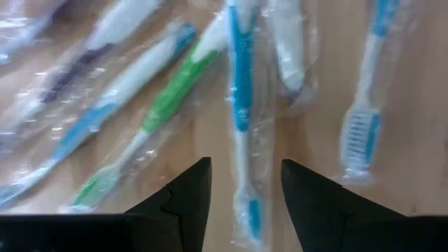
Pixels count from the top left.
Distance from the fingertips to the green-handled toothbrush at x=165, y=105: 5.9 centimeters.
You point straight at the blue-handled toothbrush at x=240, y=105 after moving 0.3 centimeters left and 2.6 centimeters up.
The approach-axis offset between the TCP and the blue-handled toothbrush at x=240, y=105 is 2.0 centimeters.
